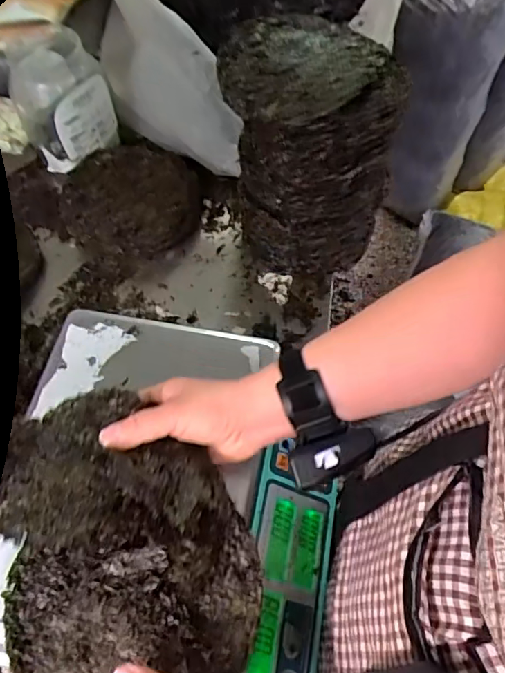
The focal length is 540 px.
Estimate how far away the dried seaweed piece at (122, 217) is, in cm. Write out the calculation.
Edges: (59, 209), (201, 209)
Real size ~ 23.4 cm
Size in the image = 201 - 59 = 142 px
Depth = focal length * real size / size in the image = 540 * 23.4 / 142 = 89.0 cm
